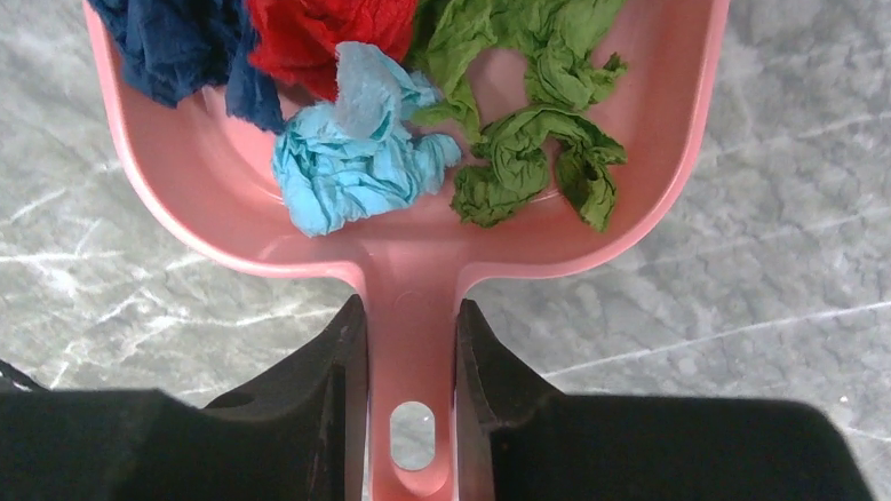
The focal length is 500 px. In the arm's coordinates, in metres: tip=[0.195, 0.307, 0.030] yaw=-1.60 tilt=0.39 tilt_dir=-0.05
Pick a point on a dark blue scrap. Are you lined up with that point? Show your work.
Dark blue scrap: pixel (175, 18)
Spot straight below the gripper: (416, 310)
Error right in the picture ≈ -0.048 m
Error up in the picture ≈ 0.081 m
Picture right, in the arm's axes = (cos(yaw), sin(yaw)) = (cos(-1.60), sin(-1.60)) = (-0.029, -1.000)
Picture up, in the arm's axes = (-sin(yaw), cos(yaw)) = (1.000, -0.029)
Move = error right · picture right + error up · picture up = -0.048 · (-0.029, -1.000) + 0.081 · (1.000, -0.029) = (0.082, 0.046) m
Goal = tip + move = (0.195, 0.307) + (0.082, 0.046) = (0.277, 0.353) m
Length of the move = √(0.082² + 0.046²) = 0.094 m
Lined up (within 0.02 m)? 0.094 ≥ 0.02, so no
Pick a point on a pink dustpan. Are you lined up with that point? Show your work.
Pink dustpan: pixel (411, 256)
Spot straight below the gripper: (416, 310)
Error right in the picture ≈ -0.001 m
Error up in the picture ≈ 0.022 m
Picture right, in the arm's axes = (cos(yaw), sin(yaw)) = (cos(-1.60), sin(-1.60)) = (-0.029, -1.000)
Picture up, in the arm's axes = (-sin(yaw), cos(yaw)) = (1.000, -0.029)
Move = error right · picture right + error up · picture up = -0.001 · (-0.029, -1.000) + 0.022 · (1.000, -0.029) = (0.022, 0.000) m
Goal = tip + move = (0.195, 0.307) + (0.022, 0.000) = (0.217, 0.307) m
Length of the move = √(0.022² + 0.000²) = 0.022 m
Lined up (within 0.02 m)? 0.022 ≥ 0.02, so no
